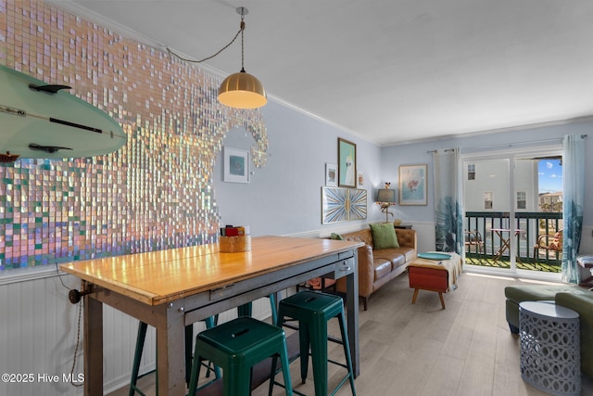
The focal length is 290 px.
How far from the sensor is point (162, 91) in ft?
7.40

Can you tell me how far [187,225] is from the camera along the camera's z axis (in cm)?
238

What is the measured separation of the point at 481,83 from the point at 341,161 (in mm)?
2087

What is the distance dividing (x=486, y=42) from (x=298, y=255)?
7.13 ft

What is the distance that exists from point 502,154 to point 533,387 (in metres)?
4.06

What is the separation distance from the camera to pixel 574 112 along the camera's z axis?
404cm

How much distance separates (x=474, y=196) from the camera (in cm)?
559

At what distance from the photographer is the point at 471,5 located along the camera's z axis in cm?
182

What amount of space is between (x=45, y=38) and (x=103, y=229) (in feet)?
3.81

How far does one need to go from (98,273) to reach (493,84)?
3735mm

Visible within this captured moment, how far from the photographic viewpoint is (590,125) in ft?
14.0

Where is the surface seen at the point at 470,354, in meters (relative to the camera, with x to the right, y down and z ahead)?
(1.42, 1.28, 2.38)

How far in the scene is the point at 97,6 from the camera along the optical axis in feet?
5.94

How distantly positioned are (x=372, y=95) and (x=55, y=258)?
10.5 feet

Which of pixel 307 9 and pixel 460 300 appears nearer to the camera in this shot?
pixel 307 9

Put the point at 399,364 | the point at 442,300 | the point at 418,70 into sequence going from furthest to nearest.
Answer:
1. the point at 442,300
2. the point at 418,70
3. the point at 399,364

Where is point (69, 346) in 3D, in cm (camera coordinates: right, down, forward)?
(-139, 91, 179)

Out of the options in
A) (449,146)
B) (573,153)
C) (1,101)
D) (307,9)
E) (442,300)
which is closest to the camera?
(1,101)

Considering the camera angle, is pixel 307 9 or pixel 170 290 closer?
pixel 170 290

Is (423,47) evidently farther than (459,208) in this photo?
No

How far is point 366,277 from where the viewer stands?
130 inches

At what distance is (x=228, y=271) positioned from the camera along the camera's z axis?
1.28 metres

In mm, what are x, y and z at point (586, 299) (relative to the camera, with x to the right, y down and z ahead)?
(1967, 686, 1981)
